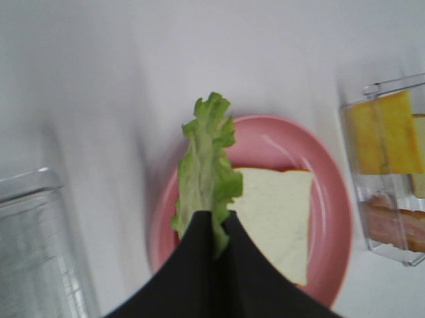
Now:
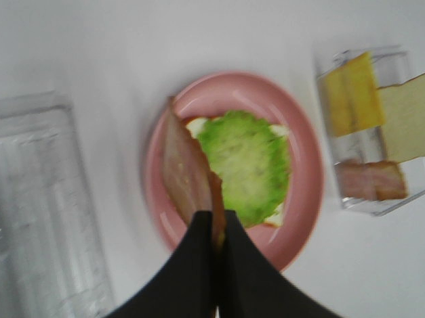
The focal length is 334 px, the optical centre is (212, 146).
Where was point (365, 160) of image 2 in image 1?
[397, 205]
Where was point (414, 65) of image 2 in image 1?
out of view
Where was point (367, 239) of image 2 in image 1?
[391, 282]
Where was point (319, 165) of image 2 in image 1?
[346, 213]
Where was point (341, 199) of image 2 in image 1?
[368, 240]
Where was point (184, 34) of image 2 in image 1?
[193, 67]
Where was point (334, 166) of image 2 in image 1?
[358, 204]
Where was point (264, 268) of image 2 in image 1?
on the gripper
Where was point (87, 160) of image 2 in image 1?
[81, 230]
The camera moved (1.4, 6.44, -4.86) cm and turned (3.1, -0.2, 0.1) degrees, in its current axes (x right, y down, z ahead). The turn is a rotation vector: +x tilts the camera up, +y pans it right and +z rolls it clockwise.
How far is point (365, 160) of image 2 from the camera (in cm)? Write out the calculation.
Match in image 1: (397, 205)
Lens distortion: small
With the camera's turn undone = (397, 205) rotated by (-3.1, 0.2, -0.1) degrees = (401, 224)
Shift in y = 224 - 160 = 64 px
Pixels from centre = 224 - 146 = 78 px
Depth = (focal length * move down - pixels from centre * move ahead) / shift = (334 * 6.44 - 78 * (-4.86)) / 64 = (2150.96 - (-379.08)) / 64 = 2530.04 / 64 = 39.5 cm
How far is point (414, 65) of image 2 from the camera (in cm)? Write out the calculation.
Match in image 1: out of view, so can't triangulate
Depth ~ 55.4 cm
